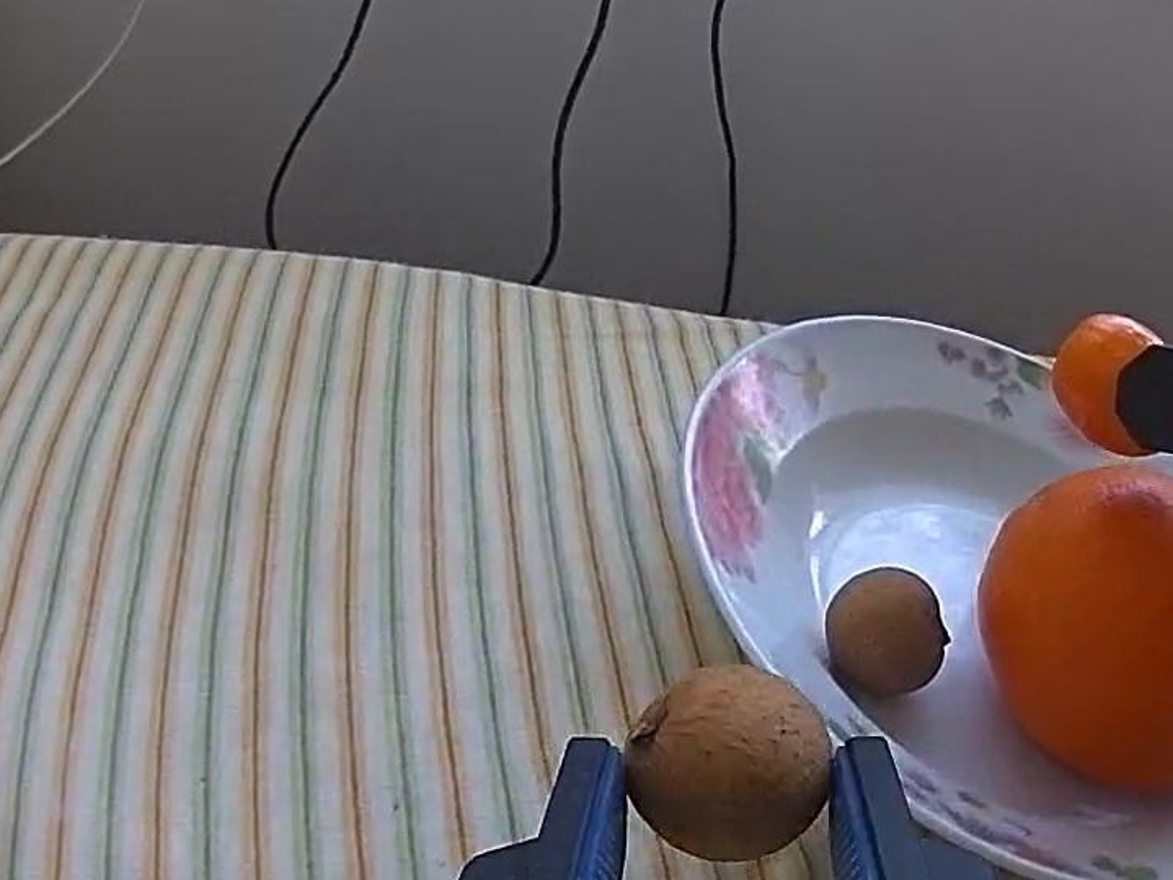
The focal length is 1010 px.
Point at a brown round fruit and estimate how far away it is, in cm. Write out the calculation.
Location: (888, 635)
Edges: (864, 571), (903, 694)
Size in pixels = √((903 - 864)² + (694 - 571)²) = 129 px
Physical size ≈ 2.7 cm
Distance from the camera = focal length × physical size / size in pixels = 1010 × 2.7 / 129 = 21.1 cm
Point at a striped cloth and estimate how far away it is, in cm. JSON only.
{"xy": [253, 577], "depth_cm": 19.3}
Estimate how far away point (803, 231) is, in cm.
49.5
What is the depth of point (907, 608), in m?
0.206
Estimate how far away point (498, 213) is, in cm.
43.1
